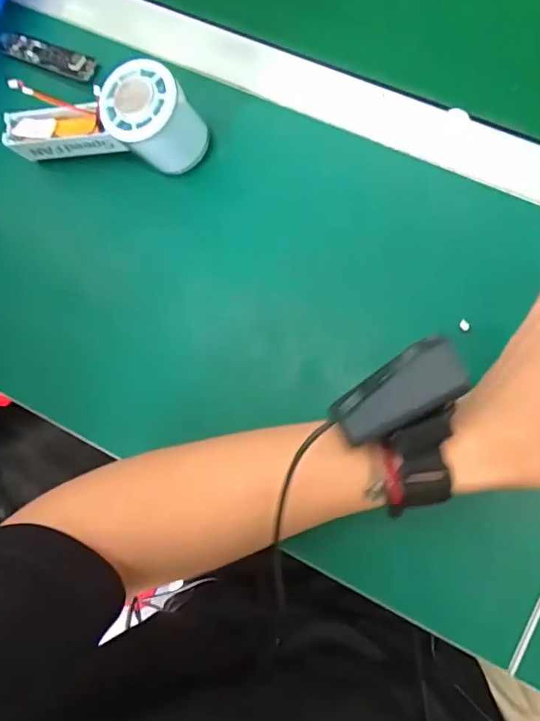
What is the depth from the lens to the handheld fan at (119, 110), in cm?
37.6
